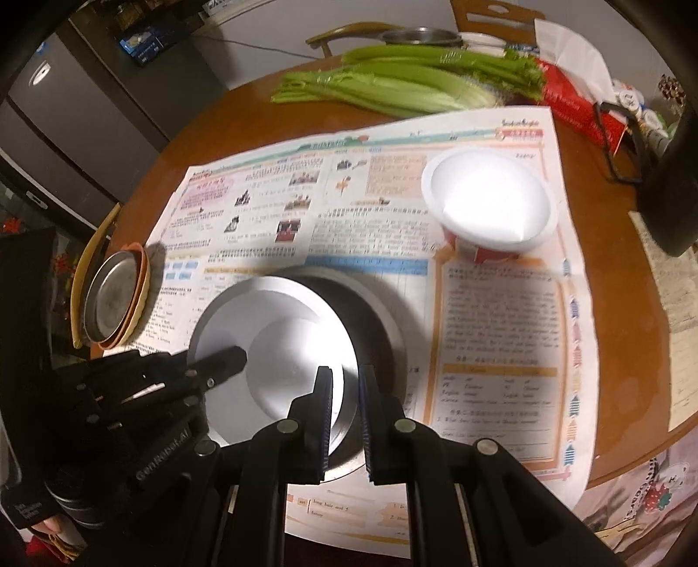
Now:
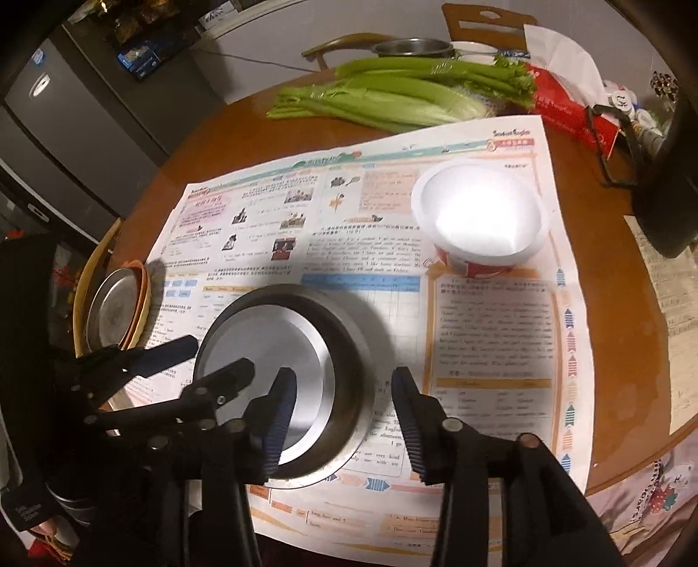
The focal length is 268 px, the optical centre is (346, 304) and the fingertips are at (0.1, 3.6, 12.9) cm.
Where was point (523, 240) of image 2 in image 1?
[531, 229]
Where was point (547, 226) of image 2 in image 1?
[555, 216]
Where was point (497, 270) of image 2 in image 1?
[506, 256]
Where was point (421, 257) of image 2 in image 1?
[428, 241]
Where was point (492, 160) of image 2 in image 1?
[500, 149]
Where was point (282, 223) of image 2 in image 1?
[287, 205]
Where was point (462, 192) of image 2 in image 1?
[472, 178]
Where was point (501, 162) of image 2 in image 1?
[510, 151]
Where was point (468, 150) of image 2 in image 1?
[476, 138]
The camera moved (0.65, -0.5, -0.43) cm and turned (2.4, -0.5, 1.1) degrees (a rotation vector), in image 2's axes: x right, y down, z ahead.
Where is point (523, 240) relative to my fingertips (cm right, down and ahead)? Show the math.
In image 1: (531, 229)
Lens distortion: too large to triangulate
Estimated depth ≈ 18.3 cm
Right of the camera ≈ 14.8 cm
Down from the camera ≈ -5.3 cm
Offset = (right, down, depth) − fingertips = (14.8, -5.3, 18.3) − (0.1, 3.6, 12.9) = (14.7, -8.9, 5.4) cm
Between the fingers? no
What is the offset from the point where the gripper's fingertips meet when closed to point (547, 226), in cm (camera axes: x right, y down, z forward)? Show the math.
In image 1: (555, 216)
Lens distortion: too large to triangulate
Estimated depth ≈ 14.7 cm
Right of the camera ≈ 14.5 cm
Down from the camera ≈ -5.7 cm
Offset = (right, down, depth) − fingertips = (14.5, -5.7, 14.7) − (0.1, 3.6, 12.9) = (14.4, -9.3, 1.8) cm
Between the fingers? no
